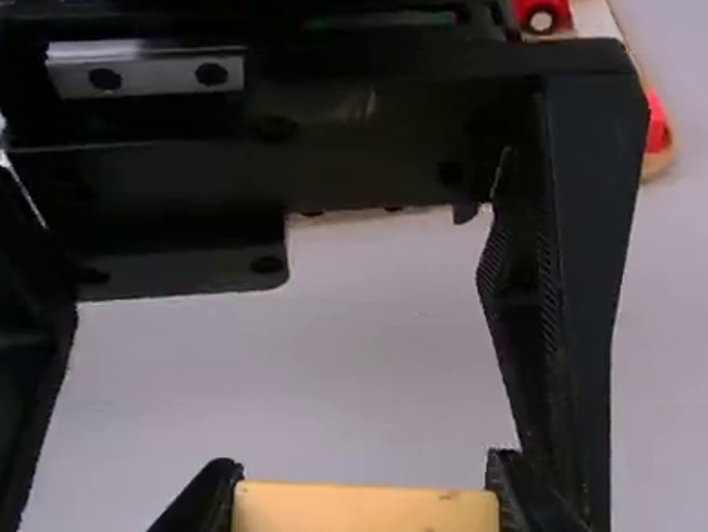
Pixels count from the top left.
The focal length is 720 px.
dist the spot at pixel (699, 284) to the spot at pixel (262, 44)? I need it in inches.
Roughly 14.6 inches.
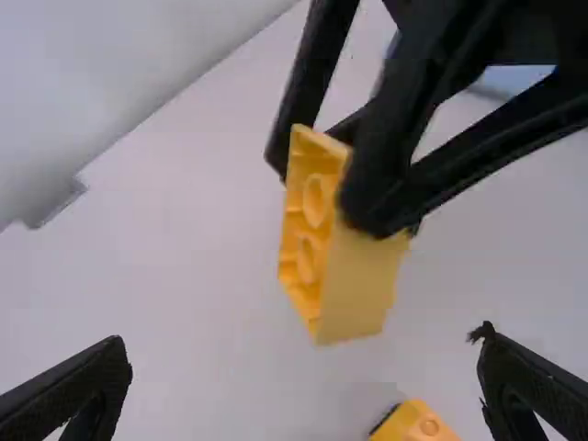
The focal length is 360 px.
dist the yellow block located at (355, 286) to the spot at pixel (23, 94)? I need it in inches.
Roughly 15.6 inches.
